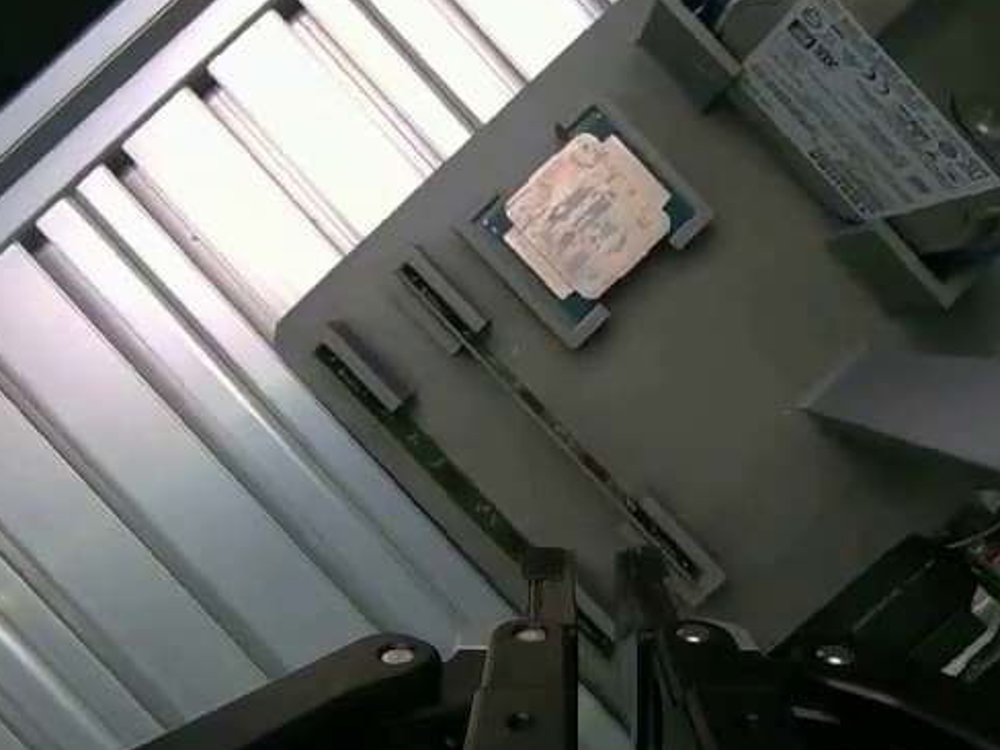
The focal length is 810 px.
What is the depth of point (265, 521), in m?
0.277
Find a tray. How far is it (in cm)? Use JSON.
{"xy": [773, 341], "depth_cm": 27.2}
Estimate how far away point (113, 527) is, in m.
0.277
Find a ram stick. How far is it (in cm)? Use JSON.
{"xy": [462, 492], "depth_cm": 27.2}
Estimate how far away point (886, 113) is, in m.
0.194
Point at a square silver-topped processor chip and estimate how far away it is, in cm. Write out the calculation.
Location: (587, 220)
Endpoints: (533, 271), (641, 162)
Size in the image = √((641 − 533)² + (271 − 162)²) = 153 px
Actual size ≈ 4.9 cm
Distance from the camera = focal length × actual size / size in the image = 810 × 4.9 / 153 = 25.9 cm
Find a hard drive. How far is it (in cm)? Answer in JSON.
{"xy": [953, 72], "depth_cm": 16.2}
